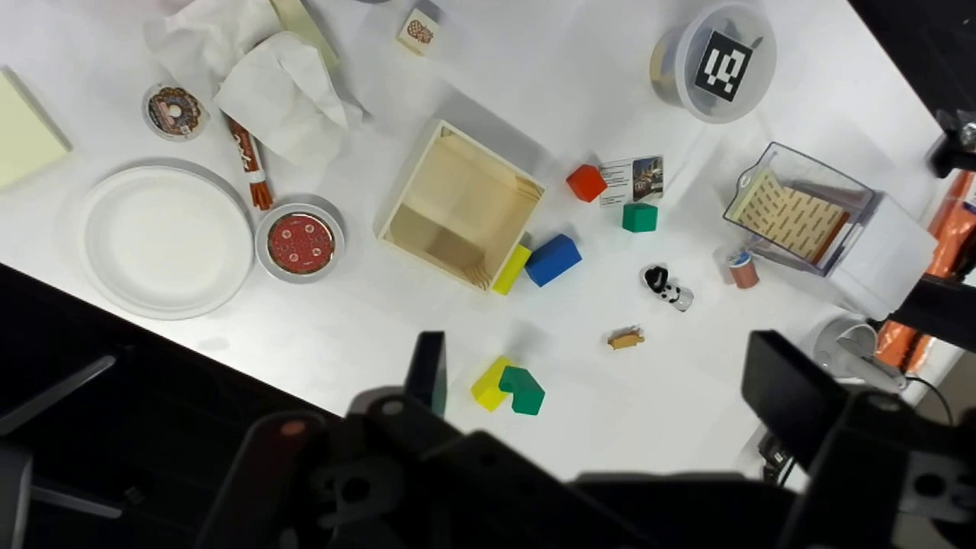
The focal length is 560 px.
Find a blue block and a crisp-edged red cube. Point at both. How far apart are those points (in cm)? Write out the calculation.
Blue block: at (552, 261), depth ~ 63.7 cm
Crisp-edged red cube: at (587, 183), depth ~ 62.2 cm
Difference across the image ~ 9.4 cm
Depth difference = 63.7 - 62.2 = 1.5 cm
Total distance = sqrt(difference across the image**2 + depth difference**2) = sqrt(9.4**2 + 1.5**2) = 9.5 cm
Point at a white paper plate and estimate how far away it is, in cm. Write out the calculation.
Position in the image: (167, 240)
Edges: (166, 159), (166, 319)
Size in pixels = 319 - 159 = 160 px
True size ~ 15.6 cm
Distance = focal length * true size / size in pixels = 560 * 15.6 / 160 = 54.6 cm
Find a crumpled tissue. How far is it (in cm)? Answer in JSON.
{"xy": [286, 93], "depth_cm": 50.7}
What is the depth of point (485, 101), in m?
0.590
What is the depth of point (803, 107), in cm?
70.4
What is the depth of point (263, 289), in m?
0.583
